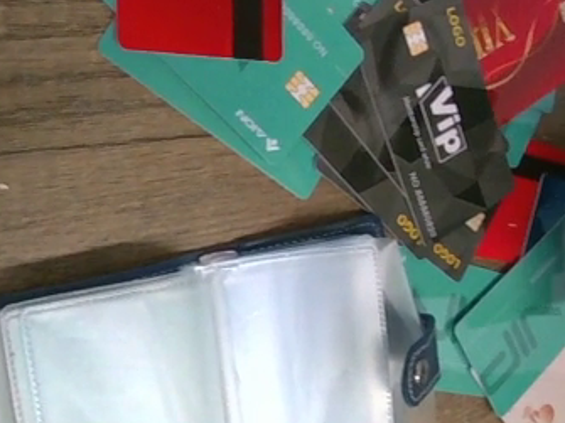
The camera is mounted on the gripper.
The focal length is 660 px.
After rotating the photo 90 degrees counterclockwise, is the black VIP card located at [446, 140] lower or higher than the teal credit card located at [532, 314]? Answer: Lower
Is the teal credit card located at [532, 314] neither right of the centre nor in the exact middle of the photo? Answer: No
Would the black VIP card located at [446, 140] appear on the right or left if this photo were shown unmirrored? Answer: Right
